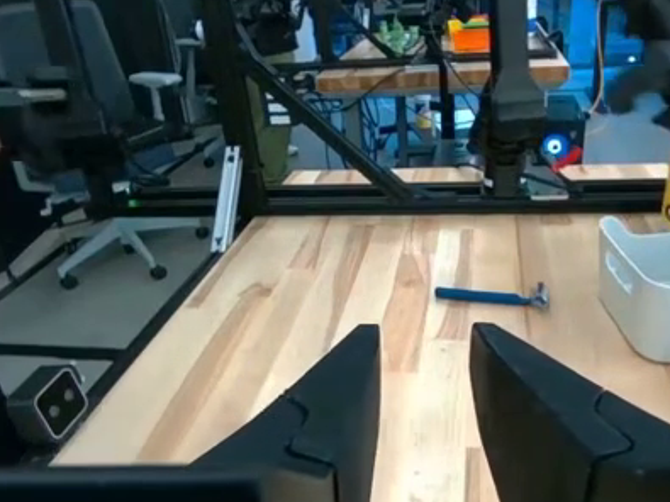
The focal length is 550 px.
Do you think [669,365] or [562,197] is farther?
[562,197]

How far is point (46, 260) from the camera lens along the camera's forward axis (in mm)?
2628

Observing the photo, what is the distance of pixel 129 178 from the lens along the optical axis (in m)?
0.88

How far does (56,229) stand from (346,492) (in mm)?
3021

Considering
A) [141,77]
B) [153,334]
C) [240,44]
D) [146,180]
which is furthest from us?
[141,77]

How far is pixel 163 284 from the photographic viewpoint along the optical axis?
2.36 meters

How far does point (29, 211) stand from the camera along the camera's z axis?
2.63 metres

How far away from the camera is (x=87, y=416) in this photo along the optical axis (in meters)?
0.48

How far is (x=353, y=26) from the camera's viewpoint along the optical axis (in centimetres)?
198.7

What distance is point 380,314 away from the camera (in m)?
0.56

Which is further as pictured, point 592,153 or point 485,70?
point 592,153

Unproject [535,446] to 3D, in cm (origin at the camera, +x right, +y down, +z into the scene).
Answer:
(2.7, 2.6, 7.2)

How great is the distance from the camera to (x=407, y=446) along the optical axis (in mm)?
408

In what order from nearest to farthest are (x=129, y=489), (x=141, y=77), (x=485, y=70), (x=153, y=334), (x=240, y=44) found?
(x=129, y=489) < (x=153, y=334) < (x=240, y=44) < (x=485, y=70) < (x=141, y=77)

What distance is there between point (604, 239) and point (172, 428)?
41.2cm

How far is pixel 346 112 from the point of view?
1853 mm

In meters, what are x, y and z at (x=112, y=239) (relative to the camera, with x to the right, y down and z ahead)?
(-0.999, -0.049, 2.601)

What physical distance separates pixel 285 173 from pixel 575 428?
0.87 m

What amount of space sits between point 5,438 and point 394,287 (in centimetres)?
37.6

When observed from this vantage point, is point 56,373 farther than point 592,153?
No

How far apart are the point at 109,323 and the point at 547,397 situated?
88.78 inches

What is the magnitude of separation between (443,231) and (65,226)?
2.52 metres

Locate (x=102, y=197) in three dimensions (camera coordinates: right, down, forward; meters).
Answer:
(-0.347, -0.080, 0.865)
